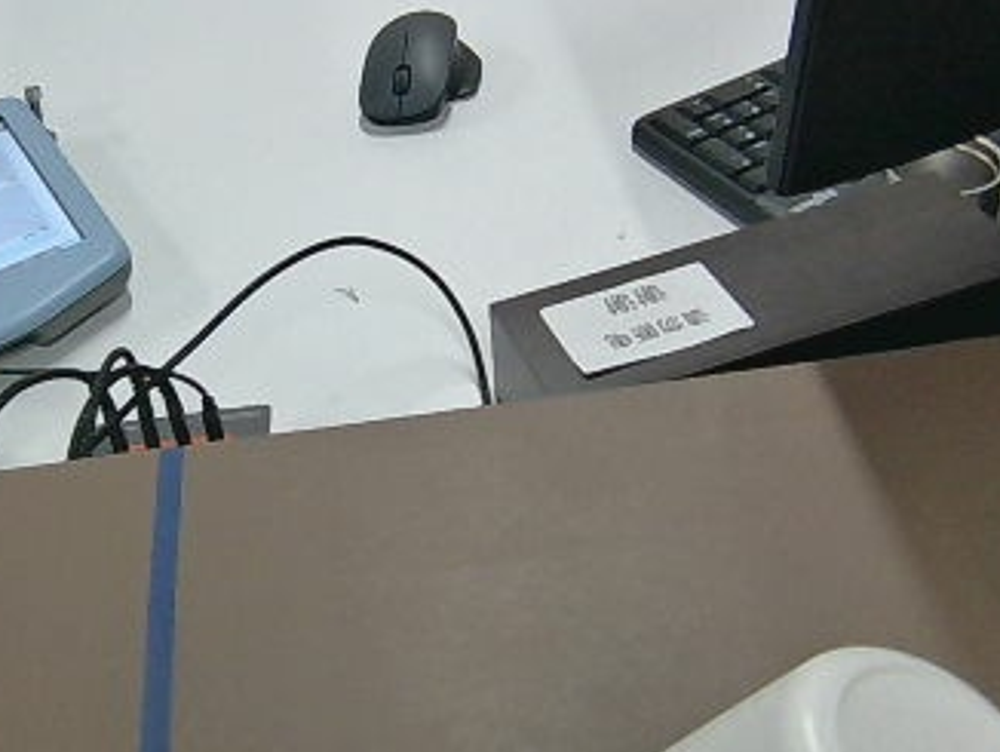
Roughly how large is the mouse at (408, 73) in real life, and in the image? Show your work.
Actual span ≈ 7.4 cm
Opposite edges: (361, 105), (458, 41)
Span in the image = √((458 - 361)² + (105 - 41)²) = 116 px
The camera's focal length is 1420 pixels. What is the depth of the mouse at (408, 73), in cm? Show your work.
Distance = focal length × actual span / span in the image = 1420 × 7.4 / 116 = 90.6 cm
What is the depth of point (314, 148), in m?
0.881
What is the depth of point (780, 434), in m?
0.515
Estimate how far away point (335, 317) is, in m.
0.760
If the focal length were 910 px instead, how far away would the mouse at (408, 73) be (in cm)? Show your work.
Distance = focal length × actual span / span in the image = 910 × 7.4 / 116 = 58.1 cm
